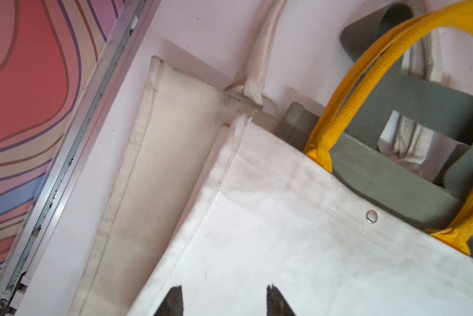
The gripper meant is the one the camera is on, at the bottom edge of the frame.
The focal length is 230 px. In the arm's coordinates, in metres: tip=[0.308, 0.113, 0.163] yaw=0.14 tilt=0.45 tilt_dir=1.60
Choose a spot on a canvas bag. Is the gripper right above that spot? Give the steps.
Canvas bag: pixel (401, 309)
Going straight down, the gripper lands at: (217, 242)
Gap right in the image ≈ 0.162 m
Gap up in the image ≈ -0.063 m
Image right, in the arm's axes = (cos(yaw), sin(yaw)) = (cos(0.14), sin(0.14)) = (0.990, 0.140)
Image up, in the arm's axes = (-sin(yaw), cos(yaw)) = (-0.140, 0.990)
Move = gap right · image right + gap up · image up = 0.162 · (0.990, 0.140) + (-0.063) · (-0.140, 0.990) = (0.169, -0.040) m
Target = tip + move = (0.308, 0.113) + (0.169, -0.040) = (0.477, 0.073) m
Distance to move = √(0.169² + (-0.040)²) = 0.174 m
Lined up (within 0.02 m)? 0.174 ≥ 0.02, so no
